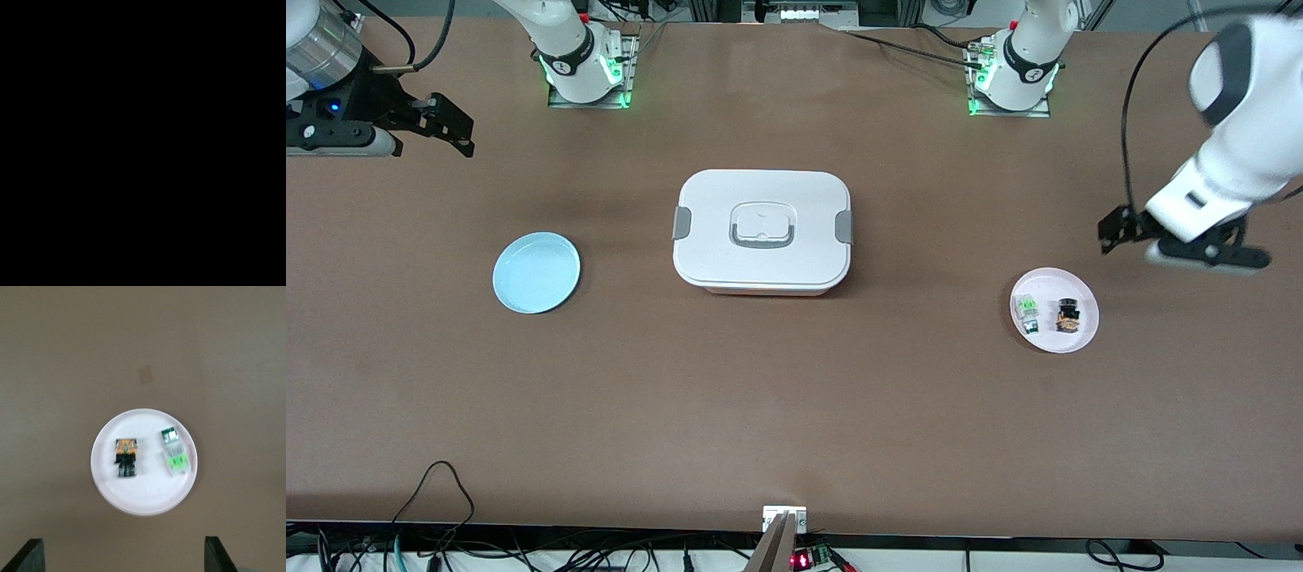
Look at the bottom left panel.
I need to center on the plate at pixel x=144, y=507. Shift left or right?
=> Right.
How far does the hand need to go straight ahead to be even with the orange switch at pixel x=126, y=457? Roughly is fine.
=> 0.30m.
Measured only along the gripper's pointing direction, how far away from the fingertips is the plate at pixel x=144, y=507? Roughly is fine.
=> 0.32m.
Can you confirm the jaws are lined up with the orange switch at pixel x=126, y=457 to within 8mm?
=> No.
